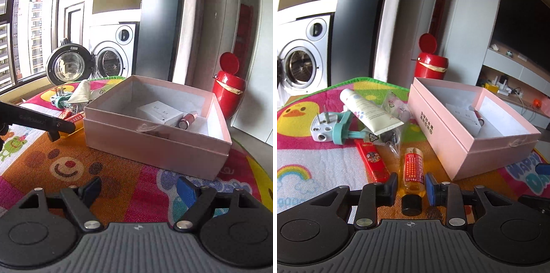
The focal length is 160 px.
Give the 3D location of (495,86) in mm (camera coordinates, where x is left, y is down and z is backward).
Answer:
(-1069, -657, -1780)

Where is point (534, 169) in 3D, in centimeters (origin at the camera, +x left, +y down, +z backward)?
(-24.3, 6.6, -24.2)

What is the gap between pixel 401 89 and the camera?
0.394m

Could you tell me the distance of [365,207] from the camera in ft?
0.232

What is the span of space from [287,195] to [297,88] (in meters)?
1.352

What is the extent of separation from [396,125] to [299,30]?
127.2 centimetres

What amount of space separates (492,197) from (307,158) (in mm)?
204

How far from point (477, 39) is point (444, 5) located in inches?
21.16

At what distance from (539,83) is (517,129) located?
2.159 metres

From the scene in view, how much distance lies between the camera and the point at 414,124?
0.925 feet

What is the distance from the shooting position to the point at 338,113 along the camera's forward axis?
0.229 meters

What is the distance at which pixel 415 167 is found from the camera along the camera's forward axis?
0.141 metres

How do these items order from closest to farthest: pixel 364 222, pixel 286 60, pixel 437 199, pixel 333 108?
pixel 364 222 < pixel 437 199 < pixel 333 108 < pixel 286 60

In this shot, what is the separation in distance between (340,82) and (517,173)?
1246 mm

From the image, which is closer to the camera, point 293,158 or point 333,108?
point 293,158

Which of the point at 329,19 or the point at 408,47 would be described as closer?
the point at 329,19

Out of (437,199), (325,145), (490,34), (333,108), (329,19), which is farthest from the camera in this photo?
(490,34)

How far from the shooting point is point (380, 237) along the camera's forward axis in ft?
0.167

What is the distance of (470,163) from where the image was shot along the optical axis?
0.178 meters

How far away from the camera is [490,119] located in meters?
0.353

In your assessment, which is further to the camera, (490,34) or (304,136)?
(490,34)

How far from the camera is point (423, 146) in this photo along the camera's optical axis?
23.9 cm

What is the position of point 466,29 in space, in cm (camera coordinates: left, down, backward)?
(-53.2, -106.8, -123.0)
